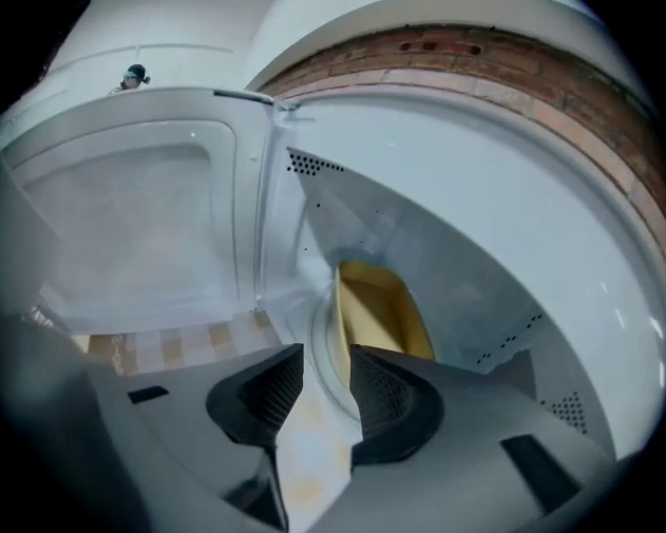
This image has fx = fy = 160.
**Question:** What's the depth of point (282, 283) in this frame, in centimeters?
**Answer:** Roughly 21 centimeters.

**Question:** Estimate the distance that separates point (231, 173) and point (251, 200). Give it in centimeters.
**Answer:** Estimated: 3 centimeters.

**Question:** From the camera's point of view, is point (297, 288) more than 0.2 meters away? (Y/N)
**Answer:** Y

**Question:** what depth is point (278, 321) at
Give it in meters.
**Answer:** The depth is 0.22 meters.

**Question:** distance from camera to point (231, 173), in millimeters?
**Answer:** The camera is 98 millimeters from point (231, 173).

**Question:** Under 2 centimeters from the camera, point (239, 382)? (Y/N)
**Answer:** N

